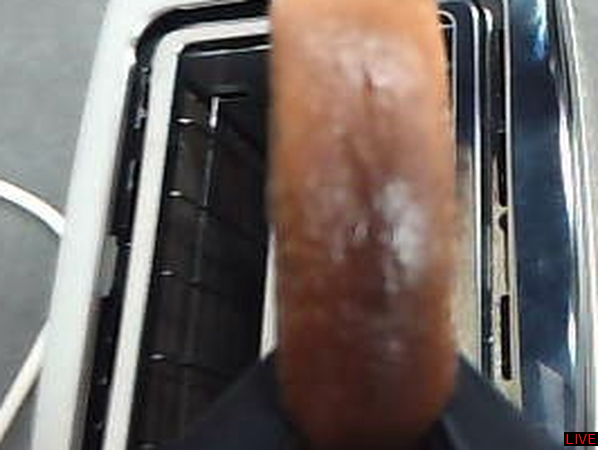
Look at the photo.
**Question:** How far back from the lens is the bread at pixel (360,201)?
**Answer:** 3.6 inches

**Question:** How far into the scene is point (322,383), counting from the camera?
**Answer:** 3.8 inches

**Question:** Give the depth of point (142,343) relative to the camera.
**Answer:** 12.0 inches

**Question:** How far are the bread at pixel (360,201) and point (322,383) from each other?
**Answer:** 0.7 inches

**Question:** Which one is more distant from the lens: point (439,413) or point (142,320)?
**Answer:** point (142,320)

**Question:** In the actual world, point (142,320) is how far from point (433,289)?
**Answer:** 8.7 inches

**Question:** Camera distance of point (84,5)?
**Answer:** 22.9 inches

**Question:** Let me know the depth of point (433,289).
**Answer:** 3.7 inches

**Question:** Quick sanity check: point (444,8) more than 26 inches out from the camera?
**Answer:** no

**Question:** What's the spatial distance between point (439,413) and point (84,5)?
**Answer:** 20.5 inches

